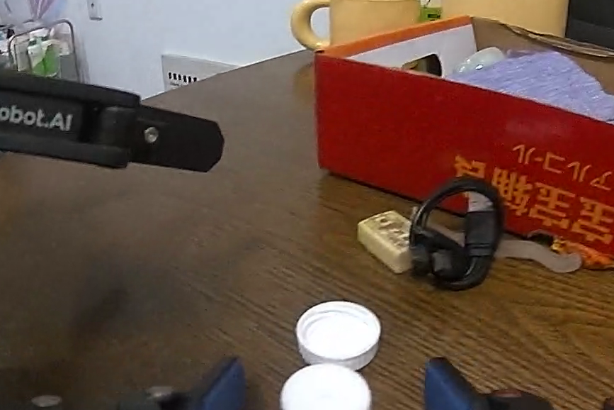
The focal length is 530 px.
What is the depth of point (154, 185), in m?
0.310
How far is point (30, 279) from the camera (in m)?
0.230
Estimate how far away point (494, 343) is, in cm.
19.7
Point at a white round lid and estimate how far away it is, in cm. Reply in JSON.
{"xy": [324, 402], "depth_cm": 15.5}
